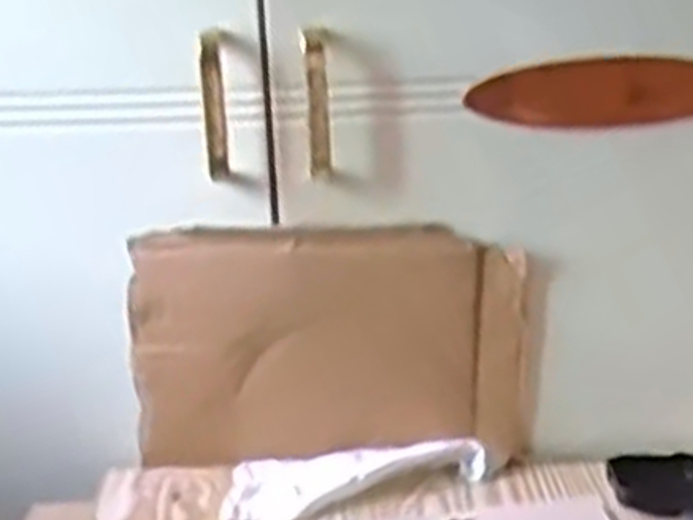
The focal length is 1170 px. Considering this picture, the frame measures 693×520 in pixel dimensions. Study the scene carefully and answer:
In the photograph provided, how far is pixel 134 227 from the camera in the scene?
898 mm

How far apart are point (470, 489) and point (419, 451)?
1.79 inches

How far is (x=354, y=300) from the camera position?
0.823 m

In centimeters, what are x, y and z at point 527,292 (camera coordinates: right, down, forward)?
(13.3, 2.4, 85.9)

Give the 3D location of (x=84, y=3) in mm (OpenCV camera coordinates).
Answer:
(-188, -185, 863)

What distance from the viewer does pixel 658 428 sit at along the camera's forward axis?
896 mm

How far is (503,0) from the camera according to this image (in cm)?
102.4

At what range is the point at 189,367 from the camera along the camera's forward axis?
86.0 cm

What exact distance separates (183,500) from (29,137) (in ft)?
0.947

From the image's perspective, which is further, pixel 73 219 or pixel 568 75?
pixel 73 219

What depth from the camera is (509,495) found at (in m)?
0.826

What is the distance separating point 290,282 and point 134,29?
221 mm

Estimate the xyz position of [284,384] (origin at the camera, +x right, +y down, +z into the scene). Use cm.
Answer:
(-4.5, 9.0, 85.8)

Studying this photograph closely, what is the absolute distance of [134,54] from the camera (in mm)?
872

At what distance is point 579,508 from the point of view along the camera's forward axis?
745 millimetres

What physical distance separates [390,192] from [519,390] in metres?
0.180

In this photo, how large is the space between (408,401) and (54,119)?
33.2 centimetres

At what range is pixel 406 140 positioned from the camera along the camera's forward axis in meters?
0.818

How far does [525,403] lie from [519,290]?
0.289ft
